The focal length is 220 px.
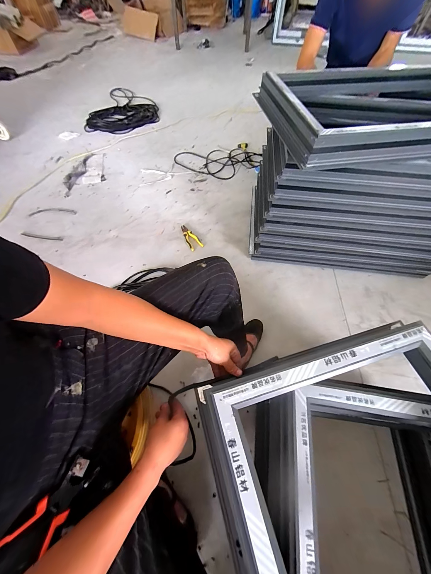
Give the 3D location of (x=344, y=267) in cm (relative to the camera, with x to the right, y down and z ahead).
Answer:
(65.7, -9.8, 111.3)

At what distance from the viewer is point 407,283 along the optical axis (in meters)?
1.099

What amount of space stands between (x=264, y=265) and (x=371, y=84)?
2.863 feet

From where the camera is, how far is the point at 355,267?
1.104 meters

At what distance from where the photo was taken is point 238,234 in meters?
1.248

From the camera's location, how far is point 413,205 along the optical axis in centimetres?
79.0

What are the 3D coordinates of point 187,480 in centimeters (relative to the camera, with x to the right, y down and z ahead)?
(-9.5, 64.9, 73.5)

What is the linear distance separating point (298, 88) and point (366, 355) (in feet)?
3.423

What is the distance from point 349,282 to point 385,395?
738 mm

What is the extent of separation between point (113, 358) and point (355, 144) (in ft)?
2.742

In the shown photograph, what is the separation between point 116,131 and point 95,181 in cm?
58.4

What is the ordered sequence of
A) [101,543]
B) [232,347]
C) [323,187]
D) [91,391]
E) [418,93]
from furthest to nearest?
[418,93]
[323,187]
[232,347]
[91,391]
[101,543]

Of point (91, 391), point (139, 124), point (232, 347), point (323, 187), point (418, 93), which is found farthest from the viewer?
point (139, 124)

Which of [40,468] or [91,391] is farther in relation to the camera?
[91,391]

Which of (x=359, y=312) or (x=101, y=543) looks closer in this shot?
(x=101, y=543)

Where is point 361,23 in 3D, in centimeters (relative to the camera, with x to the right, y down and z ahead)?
(68.1, -122.8, 102.2)

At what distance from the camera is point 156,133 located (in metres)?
1.701

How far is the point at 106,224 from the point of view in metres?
1.246

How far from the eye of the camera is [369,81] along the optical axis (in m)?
0.918

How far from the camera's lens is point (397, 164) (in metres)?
0.683

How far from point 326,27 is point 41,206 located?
5.669 ft

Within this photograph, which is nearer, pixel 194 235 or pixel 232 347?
pixel 232 347

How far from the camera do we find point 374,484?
70.1 cm
